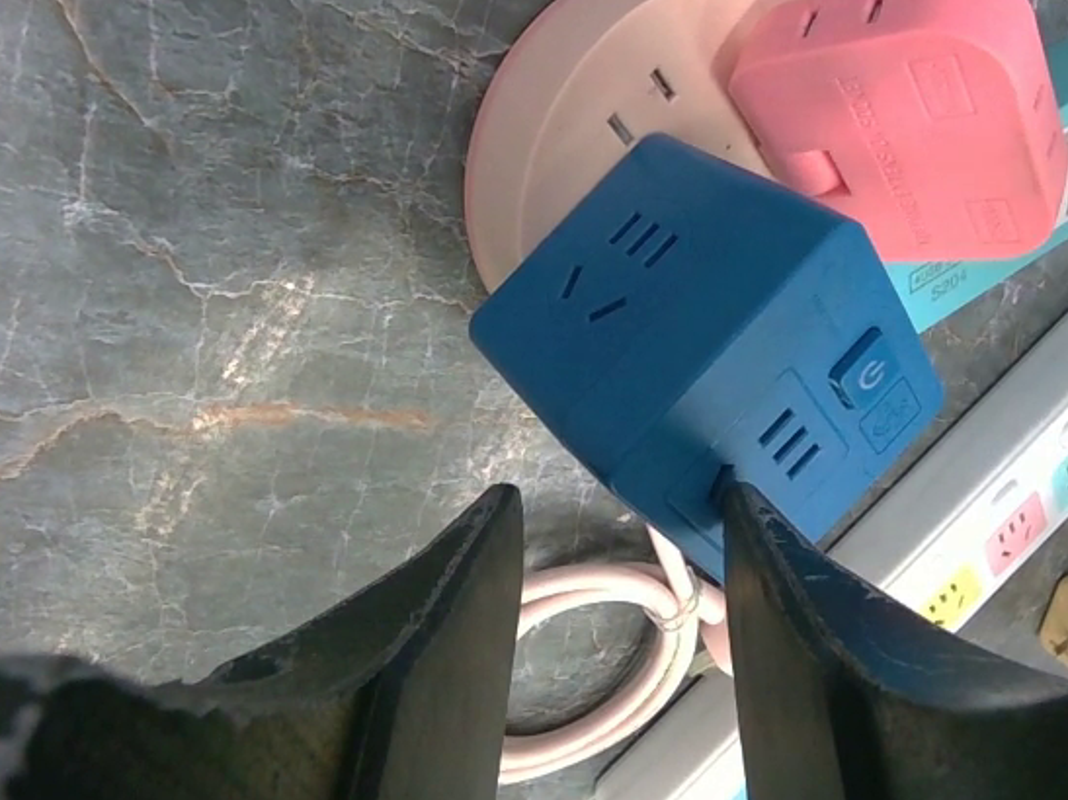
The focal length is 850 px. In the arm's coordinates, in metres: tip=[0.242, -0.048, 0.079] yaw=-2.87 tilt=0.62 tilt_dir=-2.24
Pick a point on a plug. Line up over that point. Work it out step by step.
Plug: pixel (893, 96)
Going straight down, the gripper lands at: (617, 502)
Gap right in the picture ≈ 0.065 m
Gap up in the picture ≈ 0.060 m
Picture right, in the arm's axes = (cos(yaw), sin(yaw)) = (cos(-2.87), sin(-2.87)) = (-0.963, -0.268)
Picture up, in the arm's axes = (-sin(yaw), cos(yaw)) = (0.268, -0.963)
Move = gap right * picture right + gap up * picture up = 0.065 * (-0.963, -0.268) + 0.060 * (0.268, -0.963) = (-0.047, -0.075) m
Goal = tip + move = (0.242, -0.048) + (-0.047, -0.075) = (0.195, -0.123) m
Distance to move = sqrt((-0.047)^2 + (-0.075)^2) = 0.089 m
Lined up before moving (within 0.02 m)? 0.089 >= 0.02, so no
